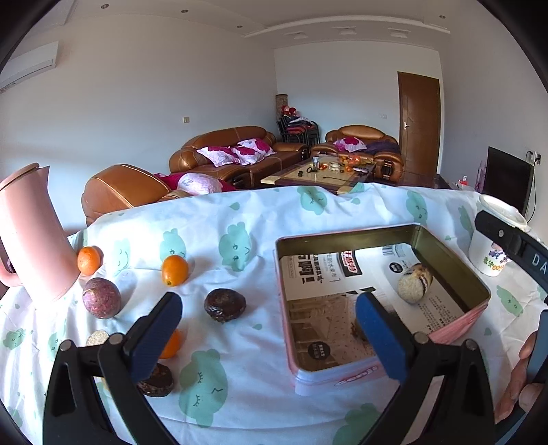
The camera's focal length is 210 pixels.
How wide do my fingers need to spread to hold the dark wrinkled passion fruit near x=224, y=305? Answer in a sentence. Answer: Side to side, the width of the dark wrinkled passion fruit near x=224, y=305 is about 3.8 cm.
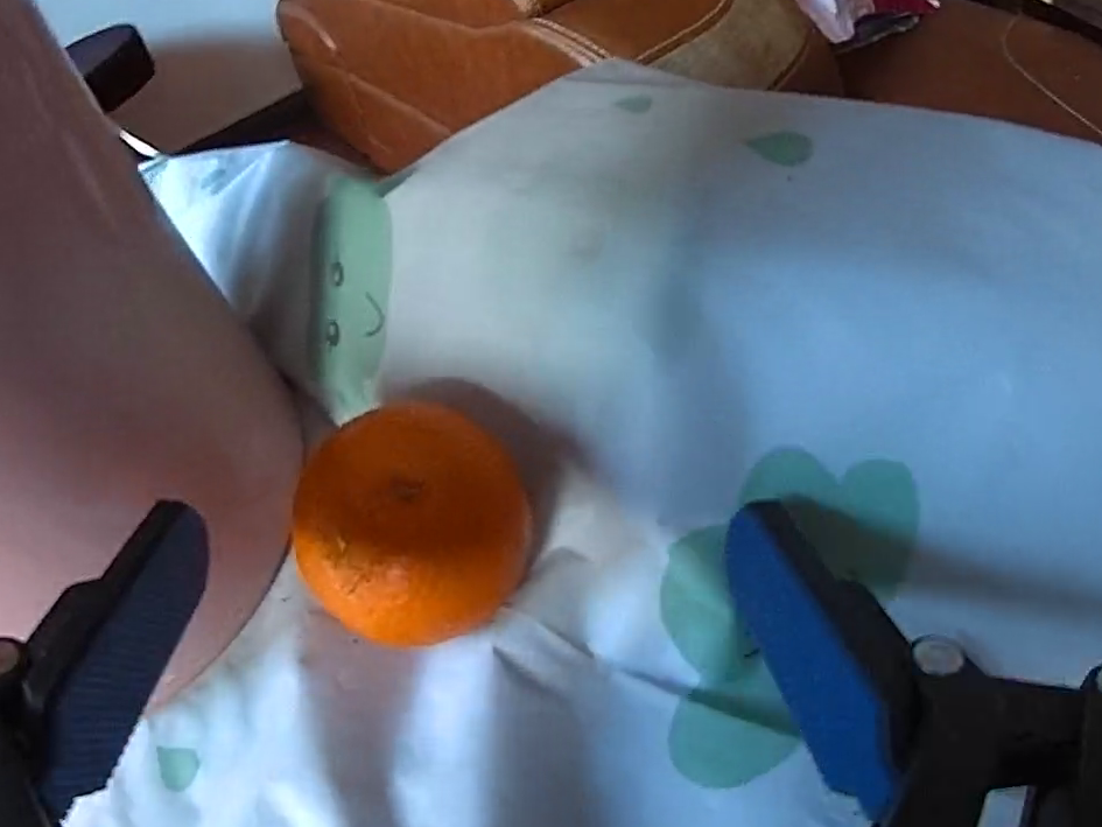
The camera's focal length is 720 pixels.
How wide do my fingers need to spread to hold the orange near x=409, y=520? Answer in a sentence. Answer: Side to side, the width of the orange near x=409, y=520 is about 4.2 cm.
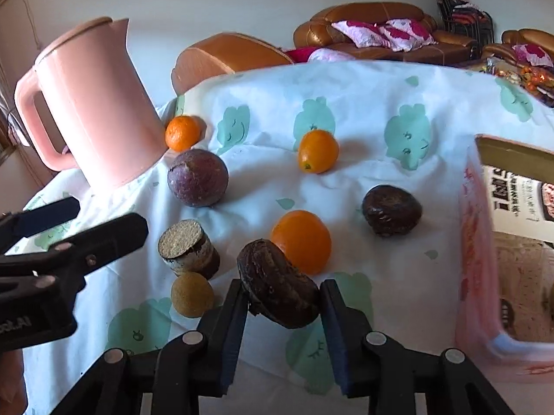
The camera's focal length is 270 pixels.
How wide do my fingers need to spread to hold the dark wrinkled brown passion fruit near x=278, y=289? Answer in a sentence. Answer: Side to side, the width of the dark wrinkled brown passion fruit near x=278, y=289 is about 2.7 cm.
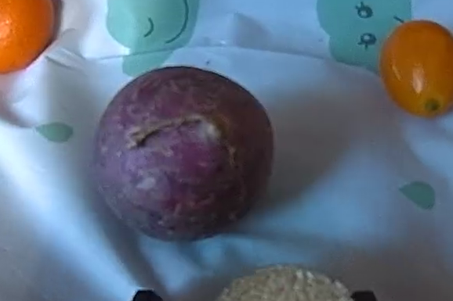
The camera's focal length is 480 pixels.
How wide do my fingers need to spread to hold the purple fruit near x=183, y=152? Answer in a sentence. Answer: Side to side, the width of the purple fruit near x=183, y=152 is about 4.7 cm.
